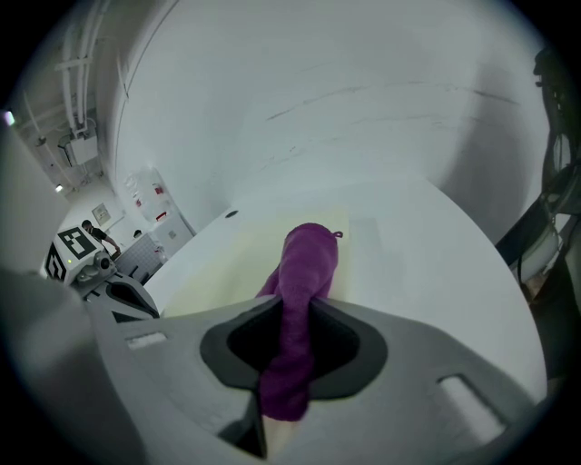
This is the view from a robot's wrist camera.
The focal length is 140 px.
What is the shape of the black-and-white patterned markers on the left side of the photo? Square
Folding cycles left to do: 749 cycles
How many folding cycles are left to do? 749 cycles
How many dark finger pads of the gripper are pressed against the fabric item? Two
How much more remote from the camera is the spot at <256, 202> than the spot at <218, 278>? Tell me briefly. It's 35.8 cm farther away.
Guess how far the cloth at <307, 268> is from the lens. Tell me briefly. 10.8 cm or so.
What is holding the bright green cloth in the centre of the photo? The cloth is purple; a gripper holds it.
